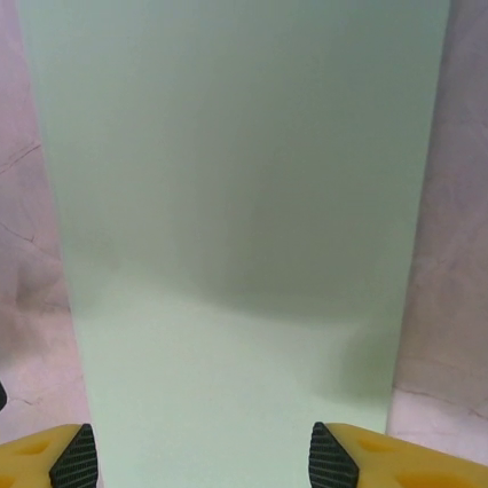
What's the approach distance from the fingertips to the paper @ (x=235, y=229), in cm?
around 3.4cm

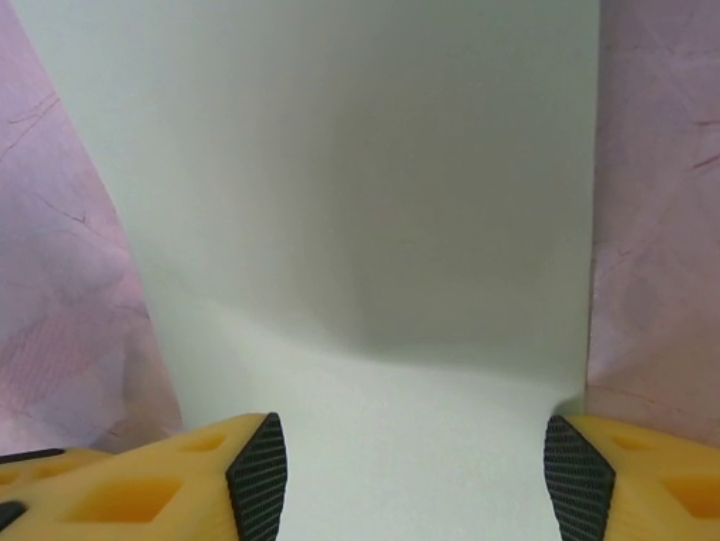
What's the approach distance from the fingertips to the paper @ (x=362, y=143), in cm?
around 1.4cm

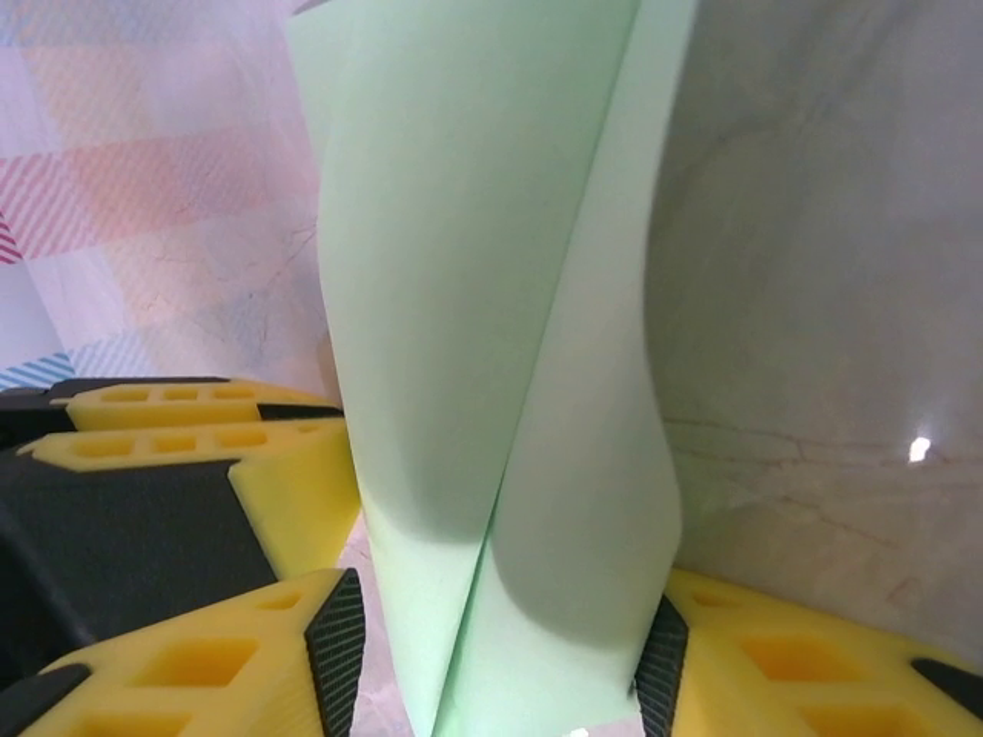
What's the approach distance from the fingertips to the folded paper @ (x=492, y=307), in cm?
around 0.8cm

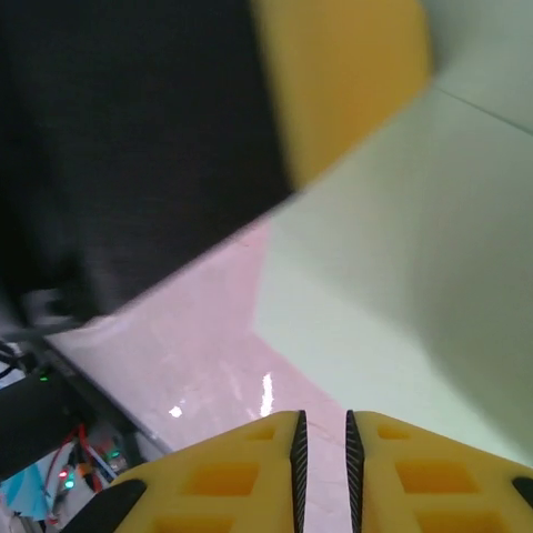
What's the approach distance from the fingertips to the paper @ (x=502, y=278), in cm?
around 1.2cm

